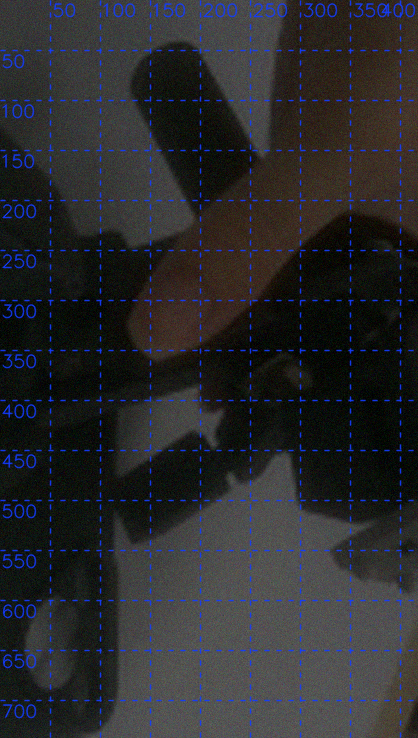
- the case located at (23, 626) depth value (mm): 264
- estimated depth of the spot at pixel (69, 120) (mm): 322
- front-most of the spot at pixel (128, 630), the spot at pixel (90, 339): spot at pixel (90, 339)
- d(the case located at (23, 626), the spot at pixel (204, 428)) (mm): 141
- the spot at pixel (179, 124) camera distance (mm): 279
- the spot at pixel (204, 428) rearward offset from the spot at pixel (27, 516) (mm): 110
